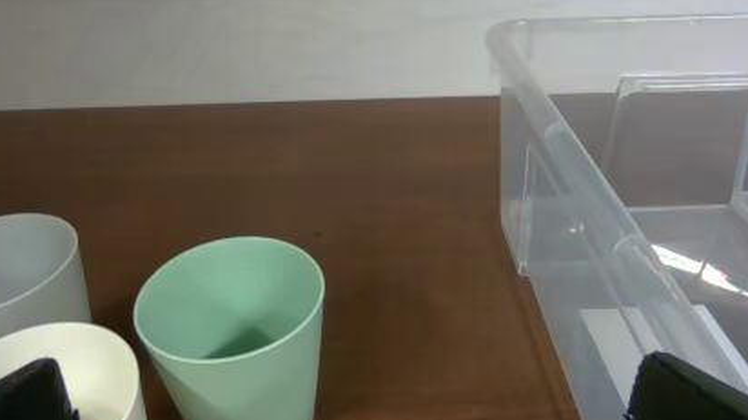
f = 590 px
Suppose a fan blew on the container at pixel (x=721, y=159) from the side that faces the centre of the picture. Which way would it get pushed, left or right?
Right
Which side should I shove the green cup from, right or left, so it slides out of the frame across the closer side edge?
Right
